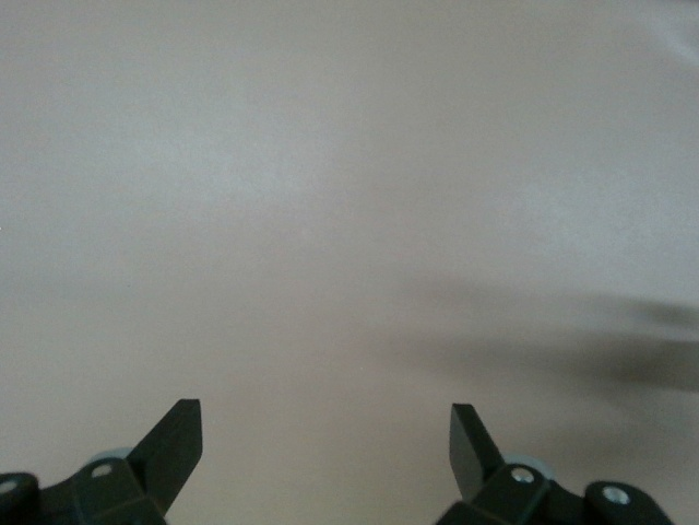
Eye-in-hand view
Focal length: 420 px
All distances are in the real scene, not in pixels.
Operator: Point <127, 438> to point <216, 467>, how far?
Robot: approx. 14.2 centimeters
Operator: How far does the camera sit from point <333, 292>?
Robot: approx. 61.1 centimeters
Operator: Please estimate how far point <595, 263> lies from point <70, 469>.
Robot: approx. 84.1 centimeters
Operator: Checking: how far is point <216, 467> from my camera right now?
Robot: approx. 63.8 centimeters
